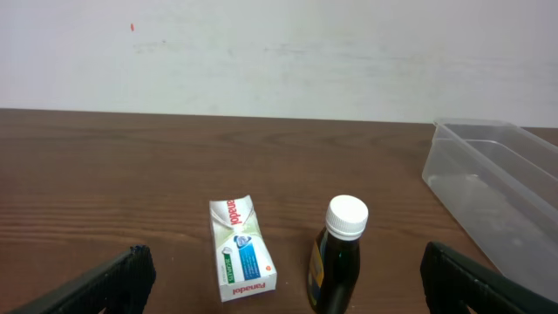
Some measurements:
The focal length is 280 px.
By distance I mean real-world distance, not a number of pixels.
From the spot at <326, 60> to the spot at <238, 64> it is 0.174m.
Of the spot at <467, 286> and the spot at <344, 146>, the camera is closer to the spot at <467, 286>.
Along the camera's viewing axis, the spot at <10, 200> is 0.349m out.
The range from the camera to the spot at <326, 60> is 0.563m.
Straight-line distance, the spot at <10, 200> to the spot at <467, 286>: 0.474m.
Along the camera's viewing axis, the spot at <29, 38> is 0.506m out.
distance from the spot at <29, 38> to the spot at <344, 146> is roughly 0.607m
